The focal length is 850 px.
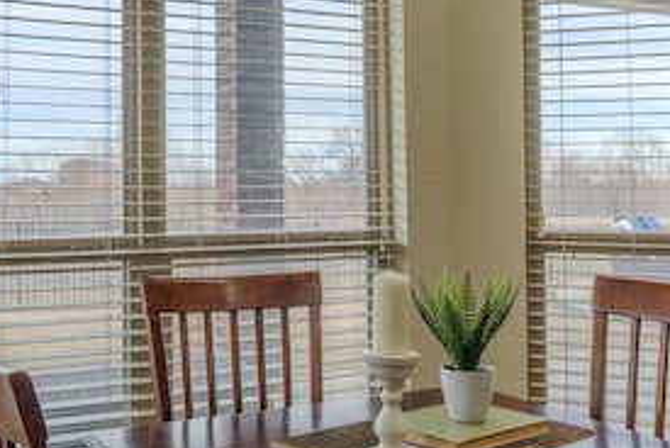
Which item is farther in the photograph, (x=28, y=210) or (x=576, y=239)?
(x=576, y=239)

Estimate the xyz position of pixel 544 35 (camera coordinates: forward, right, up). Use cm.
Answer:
(284, 66, 61)

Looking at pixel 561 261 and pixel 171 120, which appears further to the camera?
pixel 561 261

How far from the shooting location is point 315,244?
2722 mm

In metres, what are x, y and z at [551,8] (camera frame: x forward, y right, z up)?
(2.84, 0.69, 0.70)

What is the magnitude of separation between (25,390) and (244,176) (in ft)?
5.35

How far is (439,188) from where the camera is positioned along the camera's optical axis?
9.54 feet

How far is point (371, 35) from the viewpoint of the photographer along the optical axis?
111 inches

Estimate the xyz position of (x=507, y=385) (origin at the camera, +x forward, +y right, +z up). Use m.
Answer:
(2.89, 0.54, -0.51)

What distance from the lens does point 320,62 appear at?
2721 millimetres

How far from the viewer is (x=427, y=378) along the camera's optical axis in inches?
115

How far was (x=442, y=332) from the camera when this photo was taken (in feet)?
5.15

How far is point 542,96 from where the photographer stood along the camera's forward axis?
9.36 feet

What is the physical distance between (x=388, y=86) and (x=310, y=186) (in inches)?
17.4

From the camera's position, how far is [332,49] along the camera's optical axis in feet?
9.03

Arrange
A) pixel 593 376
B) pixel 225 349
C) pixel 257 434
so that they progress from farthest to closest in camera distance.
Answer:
pixel 225 349 > pixel 593 376 > pixel 257 434

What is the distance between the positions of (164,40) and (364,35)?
72 cm

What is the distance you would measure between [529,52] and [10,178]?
168cm

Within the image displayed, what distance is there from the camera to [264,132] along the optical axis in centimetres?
262

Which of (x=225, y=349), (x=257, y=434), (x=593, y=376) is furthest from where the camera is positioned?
(x=225, y=349)

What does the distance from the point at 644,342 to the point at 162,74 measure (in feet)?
5.62

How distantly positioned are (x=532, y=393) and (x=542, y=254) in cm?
45

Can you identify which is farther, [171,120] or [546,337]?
[546,337]
